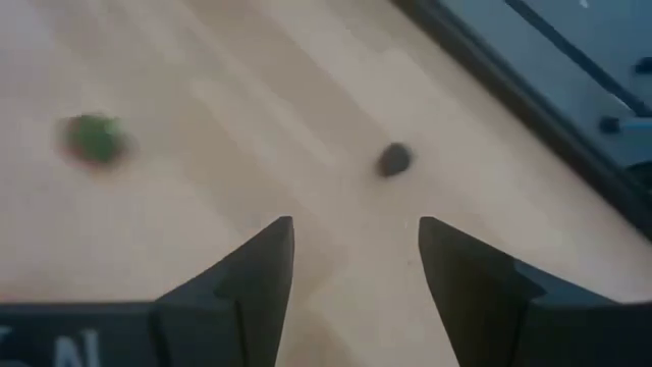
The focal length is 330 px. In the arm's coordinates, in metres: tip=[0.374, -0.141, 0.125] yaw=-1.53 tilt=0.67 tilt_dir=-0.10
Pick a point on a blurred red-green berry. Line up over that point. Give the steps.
Blurred red-green berry: at (95, 138)
Spot straight below the gripper: (322, 266)
Offset right in the picture ~ -0.152 m
Offset up in the picture ~ 0.076 m
Picture right, in the arm's axes = (cos(yaw), sin(yaw)) = (cos(-1.53), sin(-1.53)) = (0.041, -0.999)
Picture up, in the arm's axes = (-sin(yaw), cos(yaw)) = (0.999, 0.041)
Move = offset right * picture right + offset up * picture up = -0.152 * (0.041, -0.999) + 0.076 * (0.999, 0.041) = (0.070, 0.155) m
Target = tip + move = (0.374, -0.141) + (0.070, 0.155) = (0.444, 0.014) m
Length of the move = sqrt(0.070**2 + 0.155**2) = 0.170 m
Lined up before moving (within 0.02 m)? 0.170 >= 0.02, so no
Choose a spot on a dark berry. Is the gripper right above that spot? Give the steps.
Dark berry: at (394, 158)
Spot straight below the gripper: (322, 266)
Offset right in the picture ~ 0.057 m
Offset up in the picture ~ 0.085 m
Picture right, in the arm's axes = (cos(yaw), sin(yaw)) = (cos(-1.53), sin(-1.53)) = (0.041, -0.999)
Picture up, in the arm's axes = (-sin(yaw), cos(yaw)) = (0.999, 0.041)
Move = offset right * picture right + offset up * picture up = 0.057 * (0.041, -0.999) + 0.085 * (0.999, 0.041) = (0.087, -0.053) m
Target = tip + move = (0.374, -0.141) + (0.087, -0.053) = (0.461, -0.194) m
Length of the move = sqrt(0.087**2 + (-0.053)**2) = 0.102 m
Lined up (within 0.02 m)? 0.102 >= 0.02, so no
